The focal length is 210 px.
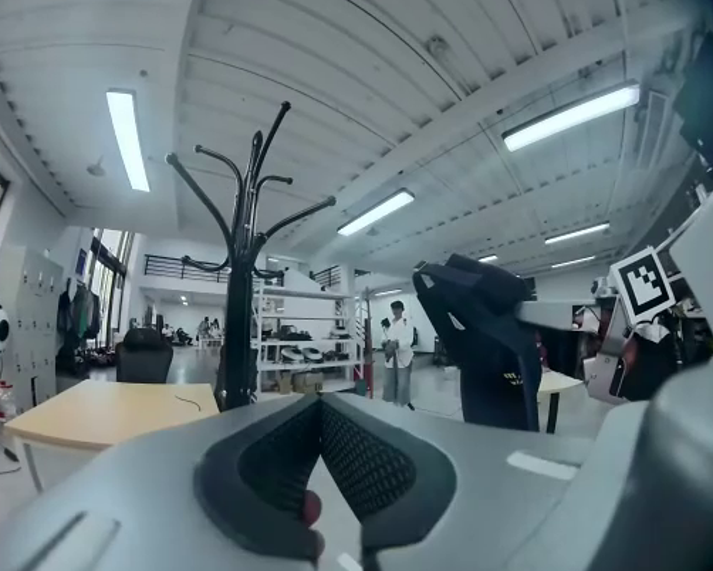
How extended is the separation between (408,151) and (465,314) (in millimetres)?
2000

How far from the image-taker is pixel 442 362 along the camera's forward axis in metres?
5.59

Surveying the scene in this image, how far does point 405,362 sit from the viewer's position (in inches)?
106.40

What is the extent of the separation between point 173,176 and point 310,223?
1881 mm

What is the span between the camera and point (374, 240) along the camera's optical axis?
12.924ft

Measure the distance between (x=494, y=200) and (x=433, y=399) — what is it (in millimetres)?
3055

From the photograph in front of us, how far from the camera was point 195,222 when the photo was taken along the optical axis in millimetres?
2665

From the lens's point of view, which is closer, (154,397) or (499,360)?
(499,360)

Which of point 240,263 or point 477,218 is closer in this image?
point 240,263

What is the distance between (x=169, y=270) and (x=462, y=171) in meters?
6.49

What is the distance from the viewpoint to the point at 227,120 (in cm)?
129.2

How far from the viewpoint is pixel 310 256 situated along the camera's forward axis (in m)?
4.04

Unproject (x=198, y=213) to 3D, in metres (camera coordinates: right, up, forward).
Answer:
(-2.239, 1.073, 2.485)

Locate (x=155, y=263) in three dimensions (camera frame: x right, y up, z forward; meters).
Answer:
(-5.236, 0.636, 4.140)

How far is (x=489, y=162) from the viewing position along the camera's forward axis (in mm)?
2025

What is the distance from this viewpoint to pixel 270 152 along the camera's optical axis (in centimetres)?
174.9

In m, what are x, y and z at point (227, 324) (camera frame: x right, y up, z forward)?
(-0.243, -0.075, 0.357)

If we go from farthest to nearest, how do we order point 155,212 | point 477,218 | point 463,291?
point 477,218 > point 155,212 > point 463,291

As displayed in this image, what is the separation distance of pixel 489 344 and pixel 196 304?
243.79 inches

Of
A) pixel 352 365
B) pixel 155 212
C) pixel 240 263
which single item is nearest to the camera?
pixel 240 263

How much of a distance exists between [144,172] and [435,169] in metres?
2.84

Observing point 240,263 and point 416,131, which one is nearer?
point 240,263

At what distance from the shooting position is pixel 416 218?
3203mm
